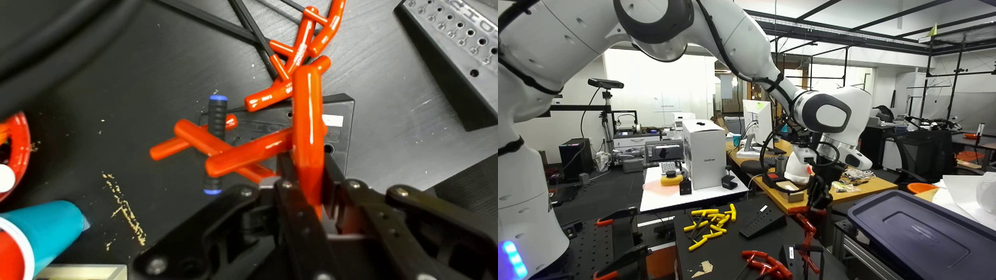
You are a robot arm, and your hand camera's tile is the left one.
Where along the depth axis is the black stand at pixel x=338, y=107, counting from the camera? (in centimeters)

35.7 cm.

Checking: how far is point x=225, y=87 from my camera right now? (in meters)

Maybe 0.390 m.

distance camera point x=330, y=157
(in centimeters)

About 15.8 cm.

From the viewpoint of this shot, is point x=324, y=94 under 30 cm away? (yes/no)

No

